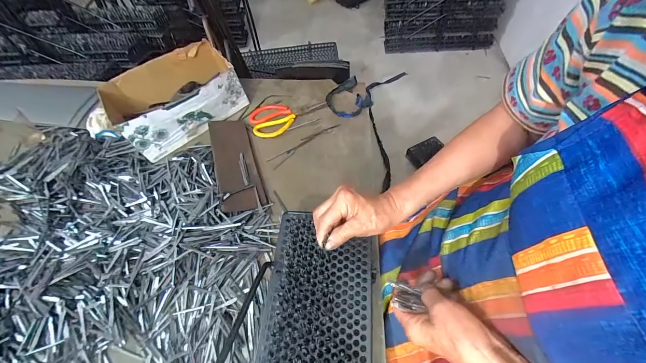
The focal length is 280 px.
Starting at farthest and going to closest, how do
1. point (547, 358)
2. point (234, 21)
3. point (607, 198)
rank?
point (234, 21), point (547, 358), point (607, 198)

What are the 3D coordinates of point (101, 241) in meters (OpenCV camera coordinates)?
(-0.422, 0.114, 0.528)

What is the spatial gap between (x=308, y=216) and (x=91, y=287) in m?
0.40

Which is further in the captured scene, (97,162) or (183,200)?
(97,162)

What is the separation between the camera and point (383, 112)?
4.537ft

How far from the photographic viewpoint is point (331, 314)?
0.37 m

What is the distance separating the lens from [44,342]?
0.42 metres

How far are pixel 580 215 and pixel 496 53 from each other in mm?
1572

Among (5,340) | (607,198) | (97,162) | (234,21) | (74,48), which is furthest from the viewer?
(234,21)

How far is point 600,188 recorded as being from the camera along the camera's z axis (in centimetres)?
19.1

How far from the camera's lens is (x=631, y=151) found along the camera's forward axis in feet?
0.58

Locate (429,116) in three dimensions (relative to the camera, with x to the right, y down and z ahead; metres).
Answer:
(0.514, -0.314, 1.334)

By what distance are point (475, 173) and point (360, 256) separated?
19.3 cm

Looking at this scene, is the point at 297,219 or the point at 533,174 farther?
the point at 297,219

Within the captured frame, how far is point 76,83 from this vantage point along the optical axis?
860mm

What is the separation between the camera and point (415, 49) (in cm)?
155.8

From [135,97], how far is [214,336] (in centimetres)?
62.7

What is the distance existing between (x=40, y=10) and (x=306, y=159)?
1.57 meters

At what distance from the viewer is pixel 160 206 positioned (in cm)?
54.4

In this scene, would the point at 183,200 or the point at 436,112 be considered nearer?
the point at 183,200

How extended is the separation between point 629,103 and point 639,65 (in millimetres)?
29

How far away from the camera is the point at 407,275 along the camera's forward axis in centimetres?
44.9

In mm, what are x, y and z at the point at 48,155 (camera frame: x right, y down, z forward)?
(-651, -62, 657)
